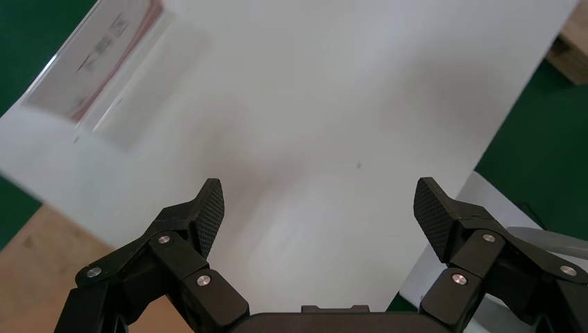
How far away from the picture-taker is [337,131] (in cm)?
48.4

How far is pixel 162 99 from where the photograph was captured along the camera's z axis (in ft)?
1.479

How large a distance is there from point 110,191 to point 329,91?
0.360m

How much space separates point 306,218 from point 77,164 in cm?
34.0

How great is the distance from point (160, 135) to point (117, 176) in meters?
0.083

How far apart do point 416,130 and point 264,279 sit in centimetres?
34.6

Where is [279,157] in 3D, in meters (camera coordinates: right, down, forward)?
(-0.023, -0.019, 0.466)

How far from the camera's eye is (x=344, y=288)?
1.541 feet

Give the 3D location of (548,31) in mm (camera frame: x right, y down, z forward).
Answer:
(474, -259, 559)

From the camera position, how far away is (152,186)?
1.428 feet

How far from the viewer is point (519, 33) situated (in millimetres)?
549

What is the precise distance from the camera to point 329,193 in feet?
1.546

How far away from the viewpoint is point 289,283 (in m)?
0.452

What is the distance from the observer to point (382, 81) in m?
0.504

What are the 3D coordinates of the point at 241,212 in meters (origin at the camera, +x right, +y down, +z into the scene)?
(-0.079, 0.063, 0.452)

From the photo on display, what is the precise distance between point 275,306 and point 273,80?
0.345 meters

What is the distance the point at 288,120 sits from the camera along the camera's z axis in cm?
47.3

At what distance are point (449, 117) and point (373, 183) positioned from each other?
186mm
